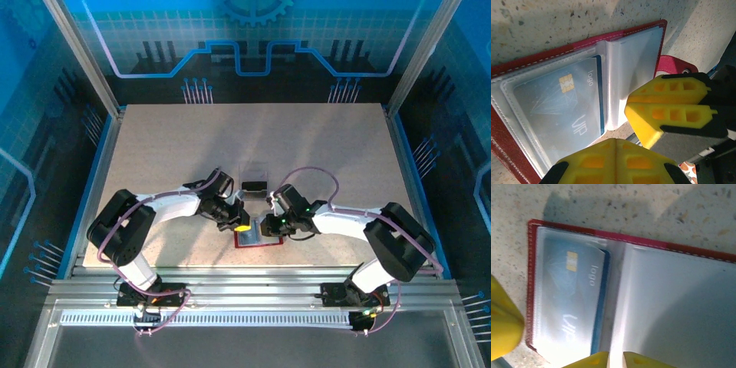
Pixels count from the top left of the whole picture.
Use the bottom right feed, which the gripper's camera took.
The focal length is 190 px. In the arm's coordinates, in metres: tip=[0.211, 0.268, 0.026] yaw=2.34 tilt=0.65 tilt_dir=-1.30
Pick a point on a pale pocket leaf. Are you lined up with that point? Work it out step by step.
Pale pocket leaf: at (617, 318)
Going straight down, the gripper lands at: (629, 350)
Error right in the image ≈ -0.006 m
Error up in the image ≈ 0.018 m
Image right, in the arm's axes = (cos(yaw), sin(yaw)) = (cos(2.34), sin(2.34)) = (-0.696, 0.718)
Image up, in the arm's axes = (-sin(yaw), cos(yaw)) = (-0.718, -0.696)
Move = error right * image right + error up * image up = -0.006 * (-0.696, 0.718) + 0.018 * (-0.718, -0.696) = (-0.009, -0.017) m
Goal = tip + move = (0.211, 0.268) + (-0.009, -0.017) = (0.202, 0.251) m
Distance to move = sqrt((-0.009)^2 + (-0.017)^2) = 0.019 m
Lined up (within 0.02 m)? 0.019 < 0.02, so yes
